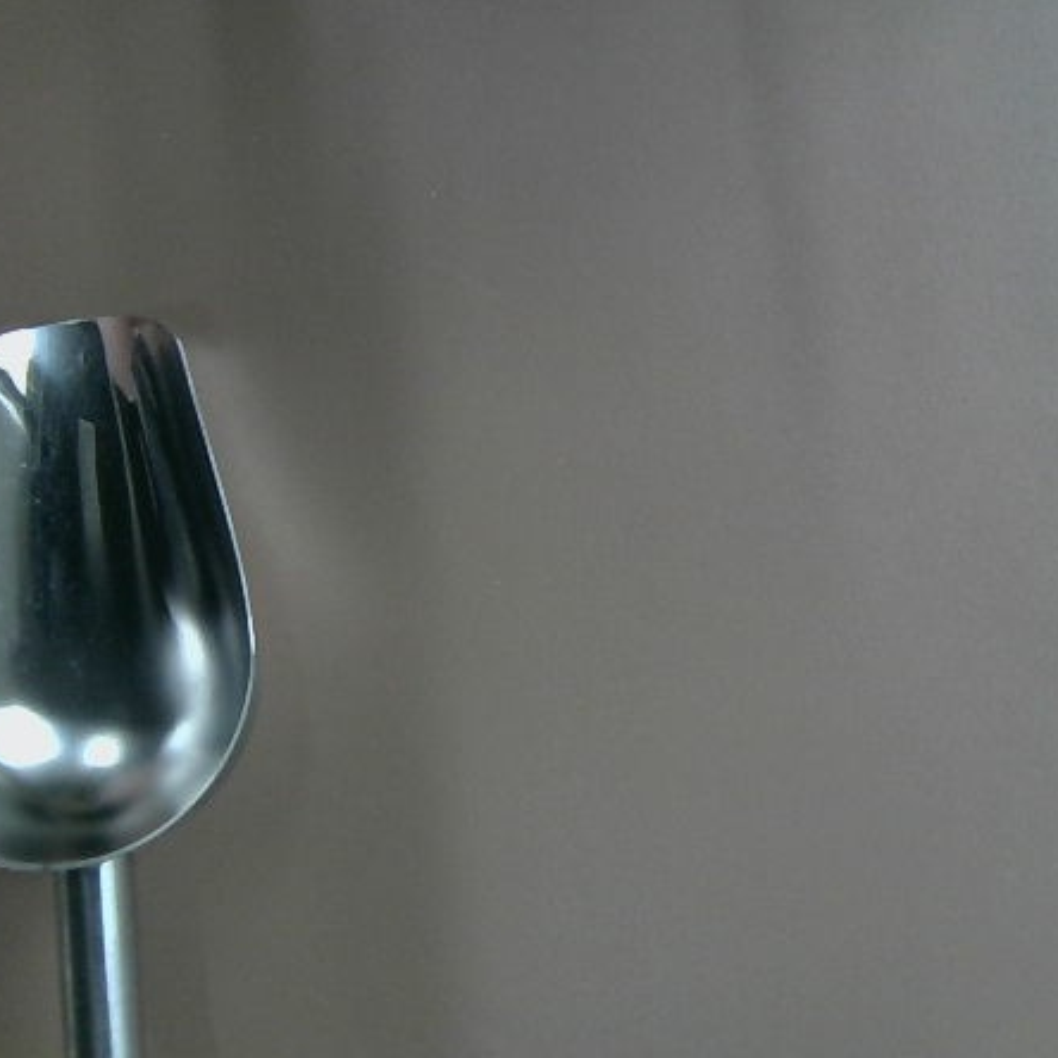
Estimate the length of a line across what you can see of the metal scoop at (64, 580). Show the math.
Actual size ~ 17.1 cm
Endpoints: (64, 322), (64, 963)
Size in pixels = 963 - 322 = 641 px
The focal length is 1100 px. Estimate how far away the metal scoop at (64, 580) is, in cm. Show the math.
Depth = focal length * actual size / size in pixels = 1100 * 17.1 / 641 = 29.3 cm
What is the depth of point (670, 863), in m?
0.328
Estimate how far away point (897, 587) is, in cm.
32.9
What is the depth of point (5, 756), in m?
0.288
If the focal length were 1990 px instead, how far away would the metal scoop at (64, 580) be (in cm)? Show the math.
Depth = focal length * actual size / size in pixels = 1990 * 17.1 / 641 = 53.1 cm
